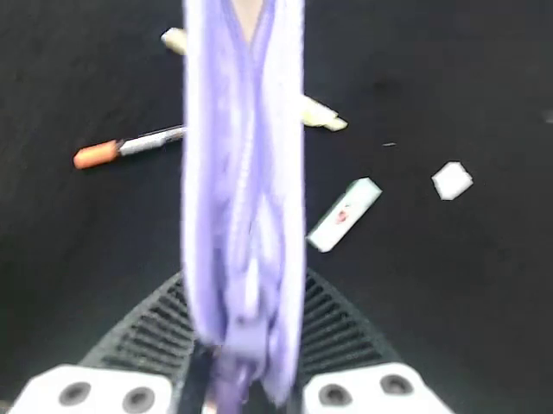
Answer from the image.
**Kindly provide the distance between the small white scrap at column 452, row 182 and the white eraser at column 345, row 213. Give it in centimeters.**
9.7 cm

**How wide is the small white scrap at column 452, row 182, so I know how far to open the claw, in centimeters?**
3.0 cm

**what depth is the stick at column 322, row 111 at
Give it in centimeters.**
29.9 cm

